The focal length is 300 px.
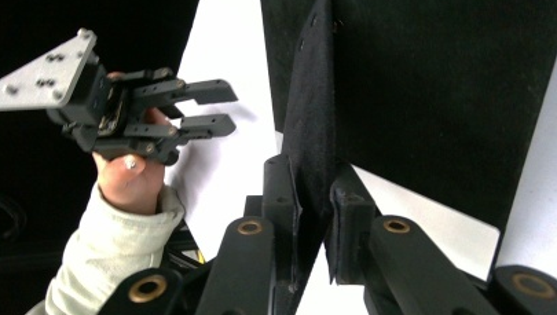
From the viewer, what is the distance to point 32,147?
24.43 inches

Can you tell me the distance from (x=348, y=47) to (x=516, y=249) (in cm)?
13.2

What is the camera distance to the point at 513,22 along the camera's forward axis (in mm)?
123

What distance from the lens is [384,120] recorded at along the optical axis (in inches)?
6.73

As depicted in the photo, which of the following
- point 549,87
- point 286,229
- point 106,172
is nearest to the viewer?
point 286,229

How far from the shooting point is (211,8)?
0.358m

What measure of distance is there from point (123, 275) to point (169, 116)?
21.3 cm

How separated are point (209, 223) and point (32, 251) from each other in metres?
0.510

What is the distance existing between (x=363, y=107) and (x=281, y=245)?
12.9 cm

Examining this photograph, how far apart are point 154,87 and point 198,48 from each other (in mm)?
137

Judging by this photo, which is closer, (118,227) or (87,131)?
(87,131)

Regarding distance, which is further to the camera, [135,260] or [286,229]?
[135,260]

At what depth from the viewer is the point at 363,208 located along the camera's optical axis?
0.225ft

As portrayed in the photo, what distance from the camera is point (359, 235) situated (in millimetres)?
70

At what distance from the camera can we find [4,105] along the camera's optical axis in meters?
0.205

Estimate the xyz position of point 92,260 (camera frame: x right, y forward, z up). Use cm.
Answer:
(-22.3, 35.7, -12.4)

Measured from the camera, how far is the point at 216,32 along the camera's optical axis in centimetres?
34.3

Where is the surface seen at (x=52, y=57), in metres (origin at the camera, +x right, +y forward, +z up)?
(-0.161, 0.212, 0.072)

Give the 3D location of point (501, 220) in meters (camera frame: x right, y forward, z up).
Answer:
(0.101, 0.134, -0.029)

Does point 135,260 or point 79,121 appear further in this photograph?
point 135,260

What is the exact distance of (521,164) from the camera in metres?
0.119

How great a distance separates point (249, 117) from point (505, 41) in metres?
0.206

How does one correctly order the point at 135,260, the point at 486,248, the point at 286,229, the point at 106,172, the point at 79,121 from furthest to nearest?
the point at 135,260
the point at 106,172
the point at 79,121
the point at 486,248
the point at 286,229
